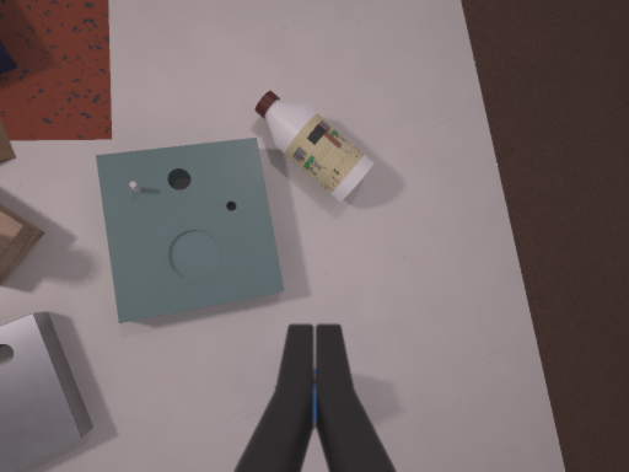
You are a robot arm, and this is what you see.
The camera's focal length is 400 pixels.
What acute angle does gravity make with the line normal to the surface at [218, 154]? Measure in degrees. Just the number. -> 0
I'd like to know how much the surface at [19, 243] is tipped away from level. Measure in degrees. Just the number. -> 90
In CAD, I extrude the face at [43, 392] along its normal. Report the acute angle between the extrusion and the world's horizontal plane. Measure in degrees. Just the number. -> 90
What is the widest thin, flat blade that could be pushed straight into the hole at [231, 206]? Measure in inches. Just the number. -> 0.4
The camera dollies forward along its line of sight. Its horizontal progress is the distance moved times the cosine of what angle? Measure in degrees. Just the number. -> 76
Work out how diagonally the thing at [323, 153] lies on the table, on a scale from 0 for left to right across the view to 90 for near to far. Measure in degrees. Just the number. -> 39
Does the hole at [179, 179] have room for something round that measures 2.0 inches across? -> No
